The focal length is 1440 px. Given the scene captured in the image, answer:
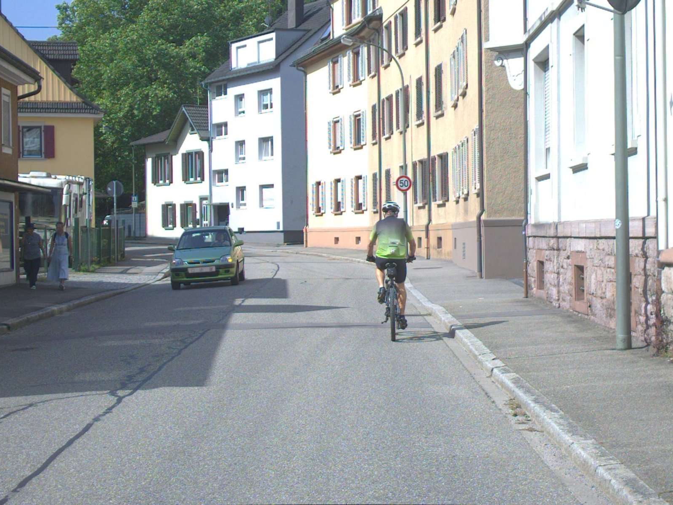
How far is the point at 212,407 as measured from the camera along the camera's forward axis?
11747 millimetres

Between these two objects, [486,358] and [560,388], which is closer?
[560,388]

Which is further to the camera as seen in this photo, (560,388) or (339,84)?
(339,84)

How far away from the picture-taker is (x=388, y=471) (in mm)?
8887

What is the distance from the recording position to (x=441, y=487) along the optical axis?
840 cm

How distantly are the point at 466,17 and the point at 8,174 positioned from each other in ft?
53.4

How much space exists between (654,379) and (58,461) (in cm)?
541

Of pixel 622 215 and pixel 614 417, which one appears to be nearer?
pixel 614 417

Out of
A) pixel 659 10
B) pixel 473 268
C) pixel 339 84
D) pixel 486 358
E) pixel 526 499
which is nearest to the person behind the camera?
pixel 526 499

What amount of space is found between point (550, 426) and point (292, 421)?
195cm

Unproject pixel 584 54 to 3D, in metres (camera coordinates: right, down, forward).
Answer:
(3.45, -2.73, 20.01)

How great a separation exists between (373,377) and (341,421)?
3115mm

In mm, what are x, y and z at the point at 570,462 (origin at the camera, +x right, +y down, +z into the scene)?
(1498, 1340, 9243)

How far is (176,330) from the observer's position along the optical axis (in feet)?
65.3

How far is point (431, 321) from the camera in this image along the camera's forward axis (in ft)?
69.9

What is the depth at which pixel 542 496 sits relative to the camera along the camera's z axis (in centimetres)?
806

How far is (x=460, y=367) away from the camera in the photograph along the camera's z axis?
49.6 ft

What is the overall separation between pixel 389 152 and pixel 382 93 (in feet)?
10.2

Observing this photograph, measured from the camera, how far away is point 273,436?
10.2 m

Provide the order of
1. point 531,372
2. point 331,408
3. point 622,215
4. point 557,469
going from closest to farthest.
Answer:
point 557,469, point 331,408, point 531,372, point 622,215

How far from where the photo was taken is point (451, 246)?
4711cm

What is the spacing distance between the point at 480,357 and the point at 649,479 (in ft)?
26.2

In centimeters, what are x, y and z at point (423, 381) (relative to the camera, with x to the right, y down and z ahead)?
(83, 122, 1372)
